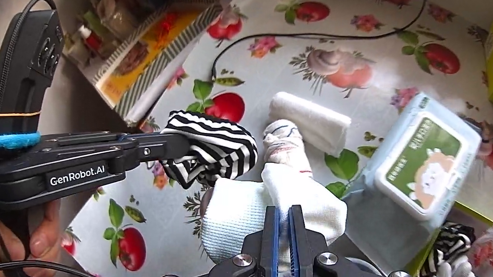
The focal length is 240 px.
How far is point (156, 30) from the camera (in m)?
0.50
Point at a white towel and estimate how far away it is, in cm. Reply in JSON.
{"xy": [324, 127], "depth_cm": 25.6}
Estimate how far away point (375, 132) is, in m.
0.27
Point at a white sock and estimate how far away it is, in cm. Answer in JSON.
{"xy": [283, 142], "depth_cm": 24.3}
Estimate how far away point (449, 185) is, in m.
0.17
